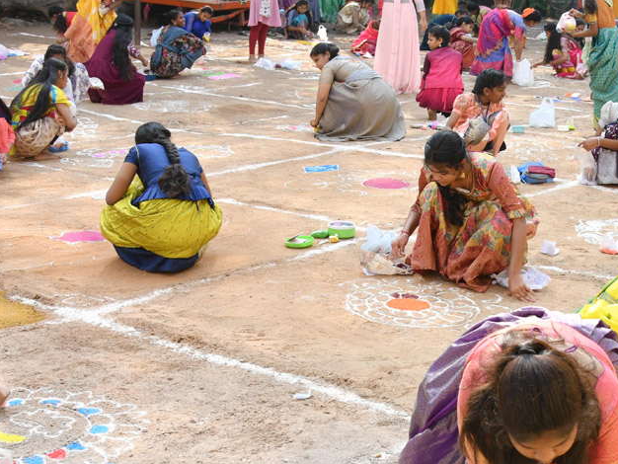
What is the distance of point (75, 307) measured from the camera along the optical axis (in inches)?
219

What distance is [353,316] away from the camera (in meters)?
5.55

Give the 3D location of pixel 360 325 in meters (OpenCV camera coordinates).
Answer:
(0.26, 0.47, 5.42)

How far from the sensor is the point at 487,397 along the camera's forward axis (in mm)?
2458

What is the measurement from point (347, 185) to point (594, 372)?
600 centimetres

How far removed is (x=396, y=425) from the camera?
14.0 ft

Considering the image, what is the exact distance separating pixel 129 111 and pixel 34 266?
5532mm

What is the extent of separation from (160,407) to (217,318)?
1.12 meters

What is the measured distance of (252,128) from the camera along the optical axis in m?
10.8

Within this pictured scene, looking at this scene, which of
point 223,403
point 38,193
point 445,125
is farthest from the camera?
point 445,125

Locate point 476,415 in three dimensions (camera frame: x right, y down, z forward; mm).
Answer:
(386, 423, 2493)

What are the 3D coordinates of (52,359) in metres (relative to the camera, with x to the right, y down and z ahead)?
(-1.17, 0.58, 4.85)

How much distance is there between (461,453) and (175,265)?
11.2ft

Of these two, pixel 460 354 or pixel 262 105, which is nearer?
pixel 460 354

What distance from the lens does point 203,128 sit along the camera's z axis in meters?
10.7

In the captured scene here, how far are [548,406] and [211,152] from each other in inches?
294

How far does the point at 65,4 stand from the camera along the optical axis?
20142 millimetres

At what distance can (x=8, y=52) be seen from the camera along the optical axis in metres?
15.7

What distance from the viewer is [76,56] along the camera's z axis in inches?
493

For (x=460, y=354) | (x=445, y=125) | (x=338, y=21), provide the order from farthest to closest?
(x=338, y=21) > (x=445, y=125) > (x=460, y=354)

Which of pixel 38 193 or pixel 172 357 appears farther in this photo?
pixel 38 193

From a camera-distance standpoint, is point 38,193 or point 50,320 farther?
point 38,193

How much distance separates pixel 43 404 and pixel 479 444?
7.83ft
